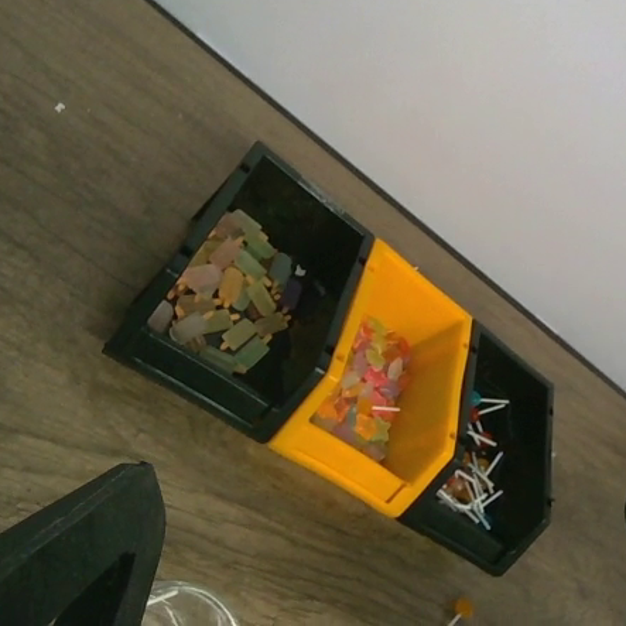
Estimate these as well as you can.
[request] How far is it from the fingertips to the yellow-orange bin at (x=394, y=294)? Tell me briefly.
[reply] Around 15.5 in, I'd say.
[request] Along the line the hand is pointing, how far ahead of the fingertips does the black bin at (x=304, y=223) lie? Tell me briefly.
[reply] Roughly 14.4 in.
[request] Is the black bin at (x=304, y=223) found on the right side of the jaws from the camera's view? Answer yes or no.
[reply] no
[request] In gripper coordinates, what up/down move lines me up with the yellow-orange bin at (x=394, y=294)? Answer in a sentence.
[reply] Go 5.3 in down.
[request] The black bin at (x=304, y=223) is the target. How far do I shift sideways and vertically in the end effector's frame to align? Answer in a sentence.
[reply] Shift 2.9 in left and 2.7 in down.
